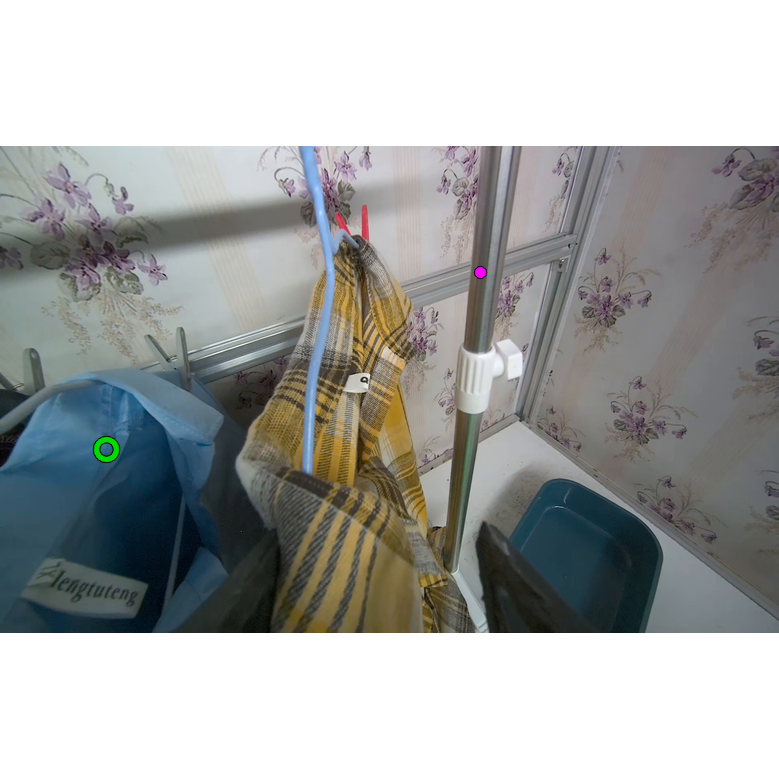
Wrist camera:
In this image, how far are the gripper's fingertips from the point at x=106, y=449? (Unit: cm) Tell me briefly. 15.3cm in a straight line.
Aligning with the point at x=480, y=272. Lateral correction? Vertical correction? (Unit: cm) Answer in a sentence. 5.8cm to the right and 7.1cm up should do it.
